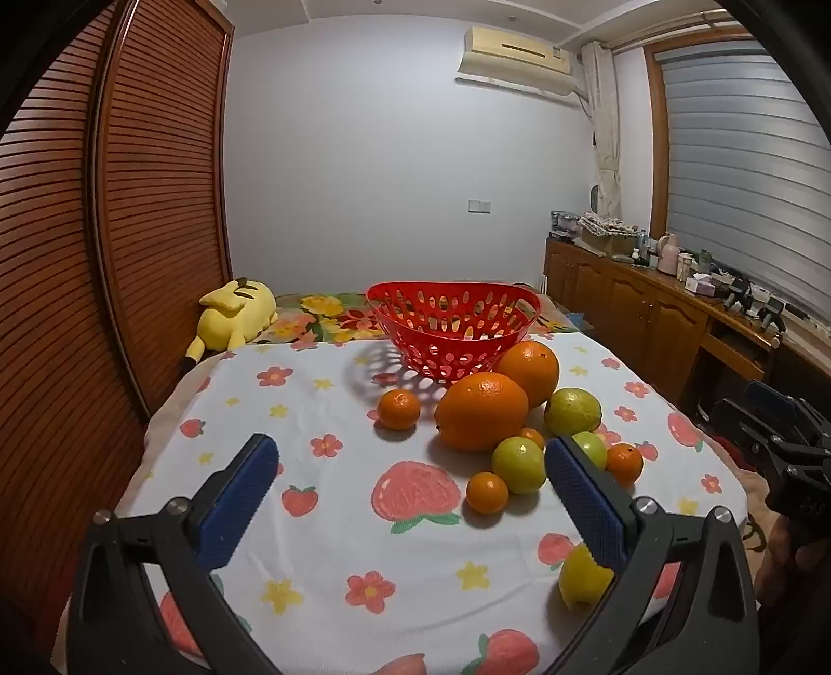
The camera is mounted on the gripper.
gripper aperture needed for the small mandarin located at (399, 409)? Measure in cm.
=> About 4.7 cm across.
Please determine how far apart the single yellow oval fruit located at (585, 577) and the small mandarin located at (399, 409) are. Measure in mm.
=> Just about 238 mm.
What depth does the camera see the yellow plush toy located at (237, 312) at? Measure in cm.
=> The yellow plush toy located at (237, 312) sits about 94.5 cm away.
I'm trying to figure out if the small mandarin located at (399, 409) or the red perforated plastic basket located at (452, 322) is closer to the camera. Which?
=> The small mandarin is the nearer one.
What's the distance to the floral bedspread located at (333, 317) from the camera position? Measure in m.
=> Roughly 1.333 m from the viewpoint.
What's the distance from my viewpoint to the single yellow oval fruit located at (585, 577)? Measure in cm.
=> It's 13.7 cm away.
